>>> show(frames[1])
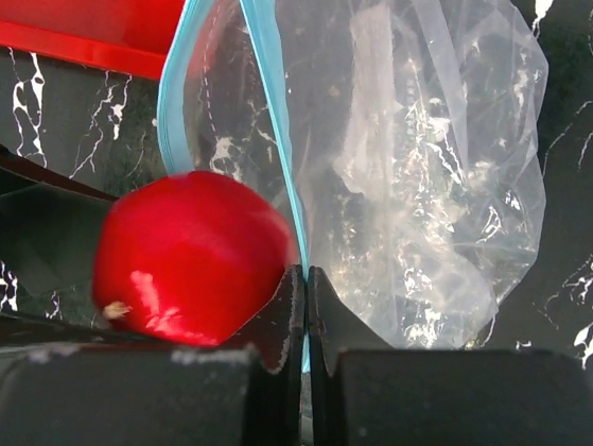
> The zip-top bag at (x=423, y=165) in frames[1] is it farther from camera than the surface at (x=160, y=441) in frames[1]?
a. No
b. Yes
b
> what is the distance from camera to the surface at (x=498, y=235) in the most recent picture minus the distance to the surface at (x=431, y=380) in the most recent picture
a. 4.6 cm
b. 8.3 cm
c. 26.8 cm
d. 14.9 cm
c
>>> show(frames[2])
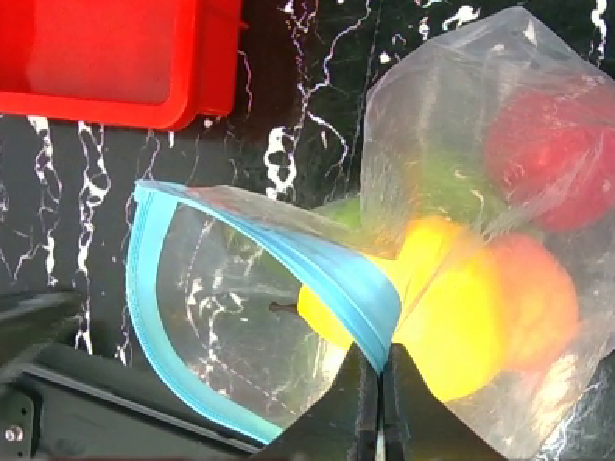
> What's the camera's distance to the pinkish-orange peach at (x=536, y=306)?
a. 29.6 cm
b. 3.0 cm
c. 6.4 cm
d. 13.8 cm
a
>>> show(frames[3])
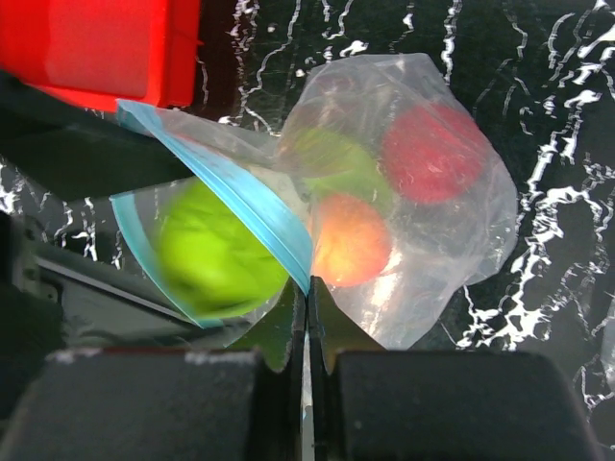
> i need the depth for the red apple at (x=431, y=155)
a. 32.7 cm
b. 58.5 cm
a
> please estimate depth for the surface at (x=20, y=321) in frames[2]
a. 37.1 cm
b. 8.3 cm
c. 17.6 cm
c
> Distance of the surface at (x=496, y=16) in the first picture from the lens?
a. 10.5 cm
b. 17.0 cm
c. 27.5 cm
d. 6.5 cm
c
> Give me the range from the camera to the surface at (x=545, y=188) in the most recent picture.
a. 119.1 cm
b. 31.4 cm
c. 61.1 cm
b
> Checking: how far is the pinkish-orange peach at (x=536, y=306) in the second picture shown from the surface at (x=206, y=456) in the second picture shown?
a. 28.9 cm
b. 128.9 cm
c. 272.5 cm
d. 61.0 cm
a
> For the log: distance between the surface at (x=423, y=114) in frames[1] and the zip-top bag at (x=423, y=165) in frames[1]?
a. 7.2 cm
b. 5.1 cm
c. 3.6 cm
c
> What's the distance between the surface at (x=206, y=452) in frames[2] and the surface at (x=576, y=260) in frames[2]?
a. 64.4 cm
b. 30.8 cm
b
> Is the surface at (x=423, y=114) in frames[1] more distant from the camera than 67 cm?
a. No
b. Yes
a
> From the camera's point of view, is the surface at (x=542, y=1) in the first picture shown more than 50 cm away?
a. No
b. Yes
a
